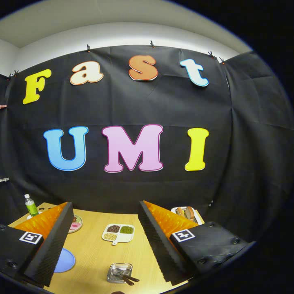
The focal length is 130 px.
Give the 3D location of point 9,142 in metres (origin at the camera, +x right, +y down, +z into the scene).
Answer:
(-1.135, -0.067, 0.677)

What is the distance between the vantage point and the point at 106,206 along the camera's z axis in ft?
2.645

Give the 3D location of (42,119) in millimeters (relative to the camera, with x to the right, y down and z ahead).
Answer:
(-721, -239, 713)

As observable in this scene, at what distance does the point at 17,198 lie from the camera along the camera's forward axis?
0.679m

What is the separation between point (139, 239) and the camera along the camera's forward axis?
20.55 inches

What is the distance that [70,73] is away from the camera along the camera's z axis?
71.5 cm

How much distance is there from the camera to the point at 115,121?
76.2 cm

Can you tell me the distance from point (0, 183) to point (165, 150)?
1.363m

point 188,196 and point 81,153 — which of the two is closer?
point 81,153

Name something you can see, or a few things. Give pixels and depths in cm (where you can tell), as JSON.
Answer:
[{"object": "wooden table", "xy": [95, 249], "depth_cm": 41.1}, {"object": "green bottle", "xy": [31, 206], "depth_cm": 49.8}, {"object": "blue plate", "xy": [66, 260]}, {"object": "small wire cutlery holder", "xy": [118, 271]}]

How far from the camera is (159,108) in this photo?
2.578 feet

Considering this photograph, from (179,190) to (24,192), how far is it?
1273 millimetres

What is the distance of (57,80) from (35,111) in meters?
0.325

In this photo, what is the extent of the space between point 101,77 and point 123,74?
0.475ft

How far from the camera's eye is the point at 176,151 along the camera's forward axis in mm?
814

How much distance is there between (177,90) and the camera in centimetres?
79.6

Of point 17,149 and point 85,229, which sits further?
point 17,149
